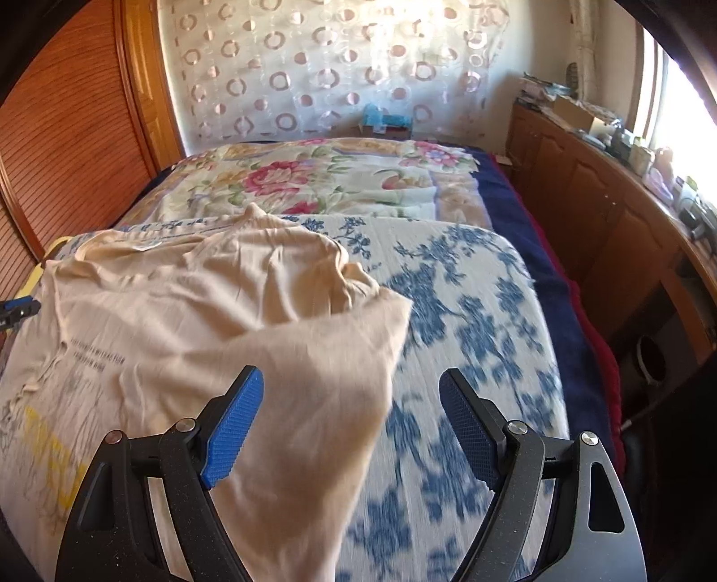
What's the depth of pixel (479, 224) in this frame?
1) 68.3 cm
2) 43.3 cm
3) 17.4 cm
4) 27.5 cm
1)
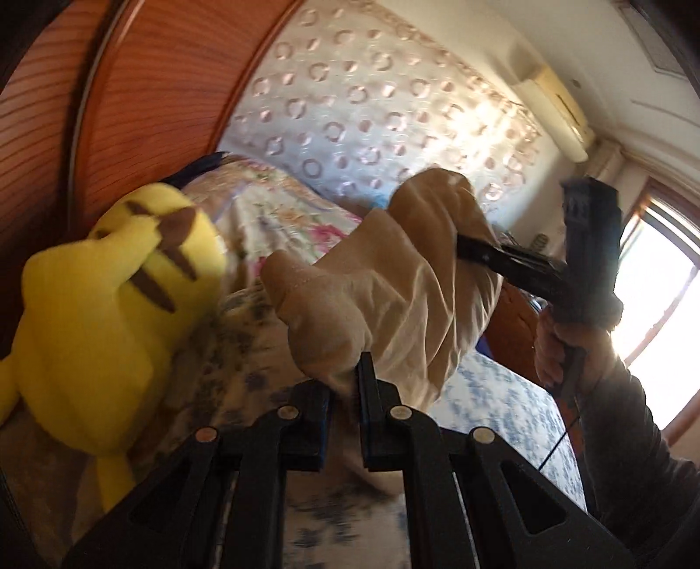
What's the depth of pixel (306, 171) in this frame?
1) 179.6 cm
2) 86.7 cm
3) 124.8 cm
1)
